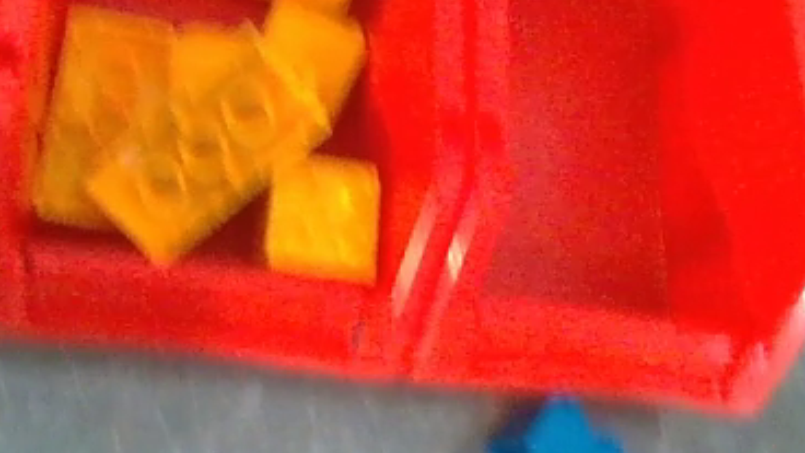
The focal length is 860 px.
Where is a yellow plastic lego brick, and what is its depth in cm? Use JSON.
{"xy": [200, 156], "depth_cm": 23.6}
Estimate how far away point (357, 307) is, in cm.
23.7
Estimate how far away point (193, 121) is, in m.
0.233
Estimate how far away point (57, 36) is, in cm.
24.6
